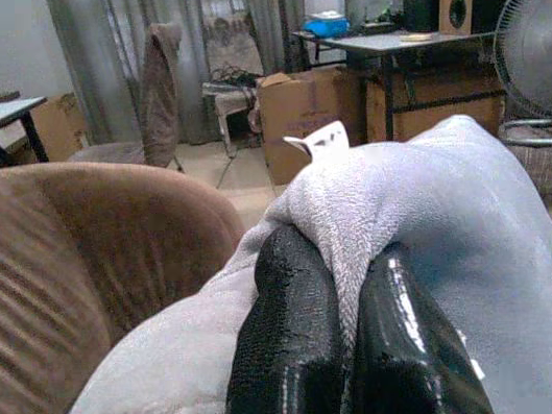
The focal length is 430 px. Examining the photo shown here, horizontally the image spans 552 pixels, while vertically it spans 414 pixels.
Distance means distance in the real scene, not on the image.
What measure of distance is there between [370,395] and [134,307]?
788 mm

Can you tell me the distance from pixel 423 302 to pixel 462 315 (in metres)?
0.041

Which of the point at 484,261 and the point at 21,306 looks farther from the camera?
the point at 21,306

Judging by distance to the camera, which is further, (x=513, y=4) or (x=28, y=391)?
(x=513, y=4)

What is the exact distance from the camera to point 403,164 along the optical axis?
0.322 feet

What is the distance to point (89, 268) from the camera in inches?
29.06

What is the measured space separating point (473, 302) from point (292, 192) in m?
0.052

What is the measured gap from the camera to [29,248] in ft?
2.251

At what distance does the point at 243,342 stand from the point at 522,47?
1.375 m

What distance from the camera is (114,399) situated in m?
0.086

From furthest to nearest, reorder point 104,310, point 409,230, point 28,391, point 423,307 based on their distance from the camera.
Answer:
point 104,310 > point 28,391 > point 409,230 > point 423,307

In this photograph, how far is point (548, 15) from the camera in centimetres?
109.3

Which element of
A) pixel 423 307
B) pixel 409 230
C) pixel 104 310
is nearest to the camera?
pixel 423 307

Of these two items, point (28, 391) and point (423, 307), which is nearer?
point (423, 307)

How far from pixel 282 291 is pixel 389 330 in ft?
0.057

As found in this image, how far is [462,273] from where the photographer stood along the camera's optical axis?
0.100m

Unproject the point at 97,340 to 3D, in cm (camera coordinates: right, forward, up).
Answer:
(-30.1, 73.6, -22.6)

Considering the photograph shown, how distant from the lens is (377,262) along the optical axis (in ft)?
0.241

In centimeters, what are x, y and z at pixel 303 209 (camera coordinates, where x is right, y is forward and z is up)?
(0.5, 8.2, 0.0)

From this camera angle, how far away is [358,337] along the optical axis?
65 mm

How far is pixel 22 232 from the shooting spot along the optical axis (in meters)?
0.689

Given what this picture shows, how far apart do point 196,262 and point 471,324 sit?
0.733 m

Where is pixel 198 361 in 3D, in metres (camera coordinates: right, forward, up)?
(-0.016, 0.087, -0.031)
